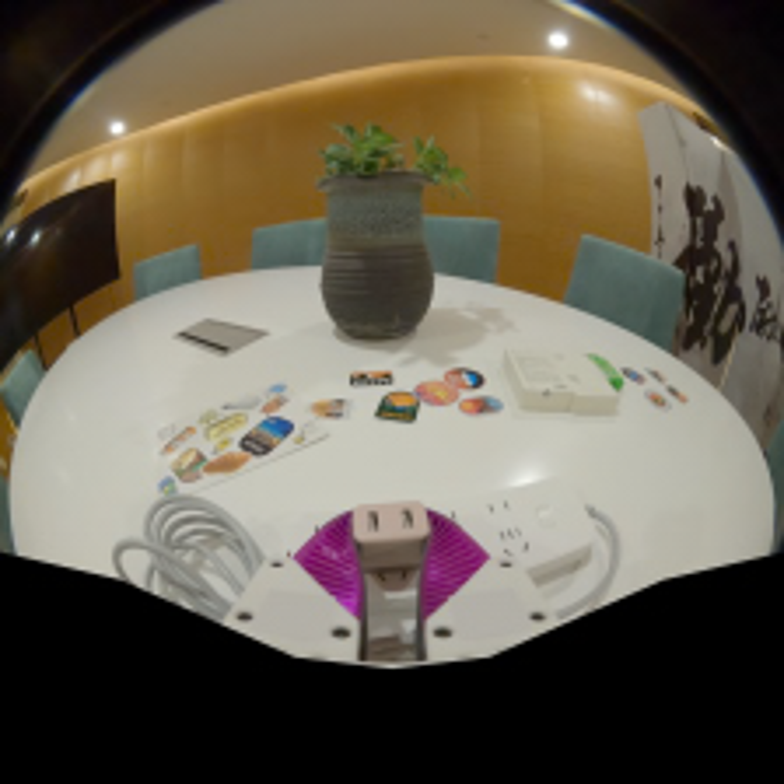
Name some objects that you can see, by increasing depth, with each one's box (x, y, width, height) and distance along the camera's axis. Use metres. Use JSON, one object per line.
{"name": "coiled gray cable", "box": [112, 497, 150, 123], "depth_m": 0.178}
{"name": "coiled gray cable", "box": [556, 504, 64, 116], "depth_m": 0.183}
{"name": "sticker sheet", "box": [158, 385, 171, 109], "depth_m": 0.316}
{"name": "green plant", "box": [318, 122, 151, 74], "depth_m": 0.336}
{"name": "round colorful sticker", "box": [458, 396, 46, 20], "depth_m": 0.364}
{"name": "round colorful sticker", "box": [413, 382, 45, 24], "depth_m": 0.384}
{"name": "round colorful sticker", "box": [444, 368, 42, 20], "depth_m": 0.421}
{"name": "dark ceramic vase", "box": [318, 172, 116, 168], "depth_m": 0.431}
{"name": "gray notebook", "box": [175, 318, 91, 39], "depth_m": 0.568}
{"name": "teal chair", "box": [424, 217, 76, 67], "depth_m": 1.252}
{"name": "teal chair", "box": [133, 245, 70, 56], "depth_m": 1.300}
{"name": "teal chair", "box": [252, 217, 74, 53], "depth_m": 1.411}

